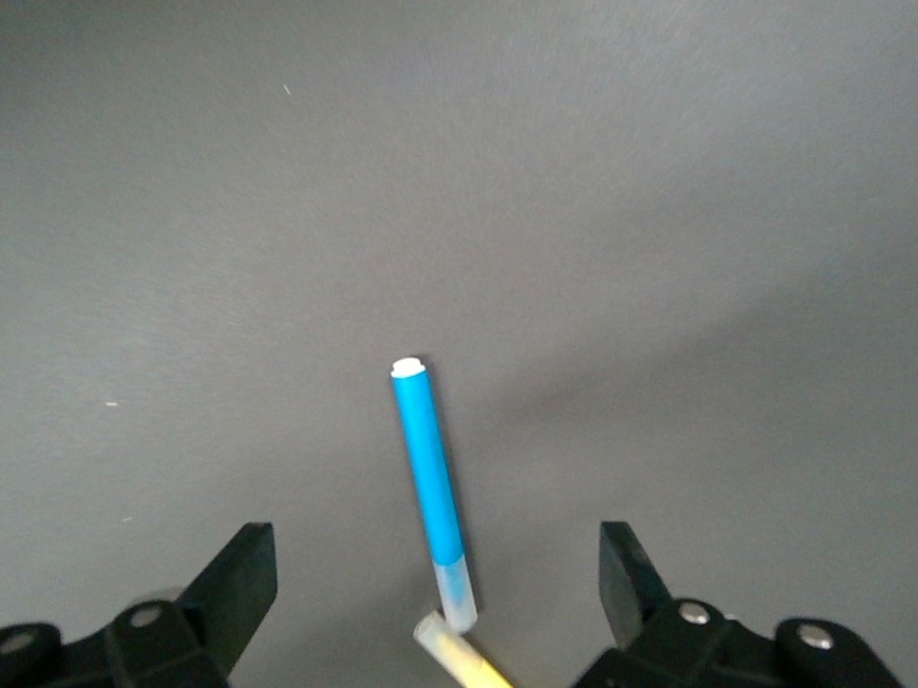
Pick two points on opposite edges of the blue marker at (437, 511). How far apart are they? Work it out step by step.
Real size ≈ 14.0 cm
Opposite edges: (406, 358), (462, 632)
Size in pixels = √((462 − 406)² + (632 − 358)²) = 280 px
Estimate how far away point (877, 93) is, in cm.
23.7
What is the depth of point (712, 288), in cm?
25.1
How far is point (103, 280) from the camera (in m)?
0.252
